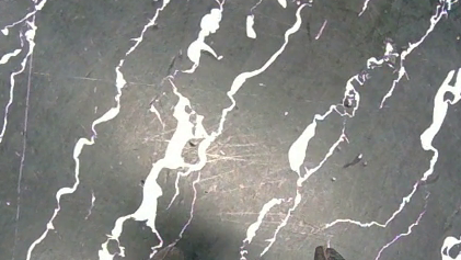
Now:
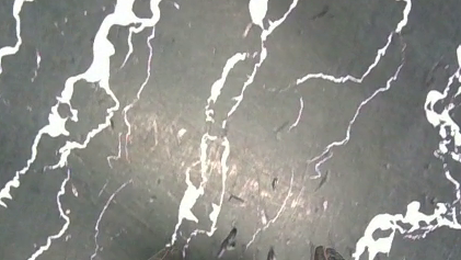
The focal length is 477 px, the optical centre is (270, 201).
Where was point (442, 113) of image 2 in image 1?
[457, 257]
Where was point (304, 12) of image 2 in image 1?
[339, 161]
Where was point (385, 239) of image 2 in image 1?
out of view
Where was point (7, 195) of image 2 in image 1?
out of view
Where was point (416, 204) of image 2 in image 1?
out of view
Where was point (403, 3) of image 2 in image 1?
[430, 154]
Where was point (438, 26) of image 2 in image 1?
out of view
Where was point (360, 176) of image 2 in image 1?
out of view
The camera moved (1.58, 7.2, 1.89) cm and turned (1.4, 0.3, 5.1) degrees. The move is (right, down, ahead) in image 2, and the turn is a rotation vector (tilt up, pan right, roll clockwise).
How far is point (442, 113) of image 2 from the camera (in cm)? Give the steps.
Match in image 1: (457, 257)
Lens distortion: small
Without the rotation = (457, 257) rotated by (-1.4, -0.3, -5.1) degrees = (459, 252)
Parallax in y = 252 − 113 = 139 px
Pixels from centre = 252 − 201 = 51 px
Depth = (focal length × move down − pixels from centre × move ahead) ÷ parallax = (477 × 7.2 − 51 × 1.89) ÷ 139 = (3434.4 − 96.39) ÷ 139 = 3338.01 ÷ 139 = 24.0 cm
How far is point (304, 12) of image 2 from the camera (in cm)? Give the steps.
Match in image 1: (339, 161)
Lens distortion: small
Without the rotation = (339, 161) rotated by (-1.4, -0.3, -5.1) degrees = (333, 167)
Parallax in y = 167 − 12 = 155 px
Pixels from centre = 167 − 201 = -34 px
Depth = (focal length × move down − pixels from centre × move ahead) ÷ parallax = (477 × 7.2 − (-34) × 1.89) ÷ 155 = (3434.4 − (-64.26)) ÷ 155 = 3498.66 ÷ 155 = 22.6 cm
